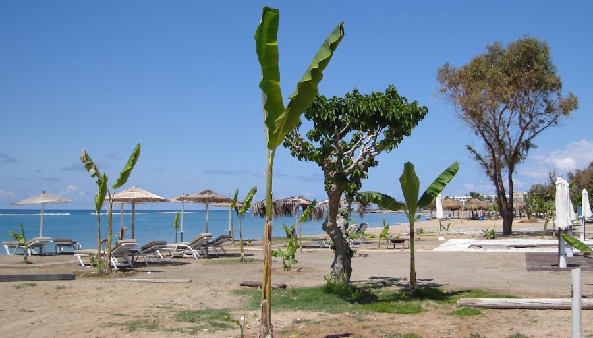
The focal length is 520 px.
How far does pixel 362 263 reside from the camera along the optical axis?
14.4 metres

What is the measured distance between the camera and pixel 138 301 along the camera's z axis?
823 centimetres

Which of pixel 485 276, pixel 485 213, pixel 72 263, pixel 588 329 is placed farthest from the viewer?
pixel 485 213

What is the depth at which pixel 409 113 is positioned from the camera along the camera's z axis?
8391 mm

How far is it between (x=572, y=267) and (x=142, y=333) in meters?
9.34

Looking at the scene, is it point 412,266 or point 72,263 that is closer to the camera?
point 412,266

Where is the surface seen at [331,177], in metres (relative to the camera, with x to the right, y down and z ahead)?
(0.59, 0.14, 8.73)

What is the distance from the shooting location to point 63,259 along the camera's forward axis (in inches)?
630

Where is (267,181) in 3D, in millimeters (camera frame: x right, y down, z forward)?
(-274, 117, 4844)

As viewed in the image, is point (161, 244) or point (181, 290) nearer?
point (181, 290)

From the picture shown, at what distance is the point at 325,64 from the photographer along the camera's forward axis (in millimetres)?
4621

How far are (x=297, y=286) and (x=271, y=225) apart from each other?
5.63 metres

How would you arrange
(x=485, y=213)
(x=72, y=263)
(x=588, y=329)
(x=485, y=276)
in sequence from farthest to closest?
(x=485, y=213) → (x=72, y=263) → (x=485, y=276) → (x=588, y=329)

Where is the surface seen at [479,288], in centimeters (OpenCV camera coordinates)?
(329, 214, 932)

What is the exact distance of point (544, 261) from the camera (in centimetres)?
1251

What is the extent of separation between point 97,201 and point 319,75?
864 centimetres

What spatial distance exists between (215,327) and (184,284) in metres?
4.07

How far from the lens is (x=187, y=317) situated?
6945 mm

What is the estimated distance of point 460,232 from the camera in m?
31.6

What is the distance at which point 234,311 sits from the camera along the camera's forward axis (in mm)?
7469

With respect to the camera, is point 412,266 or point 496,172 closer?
point 412,266

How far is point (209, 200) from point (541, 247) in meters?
12.8

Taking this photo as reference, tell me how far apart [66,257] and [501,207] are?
20640 mm
